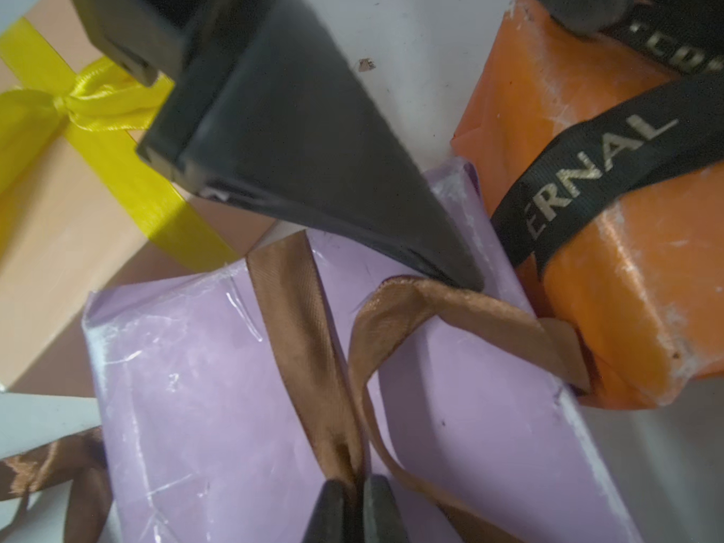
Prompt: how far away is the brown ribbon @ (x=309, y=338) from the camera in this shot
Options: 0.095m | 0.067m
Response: 0.095m

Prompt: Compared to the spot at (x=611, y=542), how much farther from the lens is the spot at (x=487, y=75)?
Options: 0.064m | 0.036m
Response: 0.064m

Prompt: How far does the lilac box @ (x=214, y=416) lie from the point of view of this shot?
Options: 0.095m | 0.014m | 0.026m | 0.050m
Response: 0.095m

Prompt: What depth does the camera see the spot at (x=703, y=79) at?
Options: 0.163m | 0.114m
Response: 0.114m

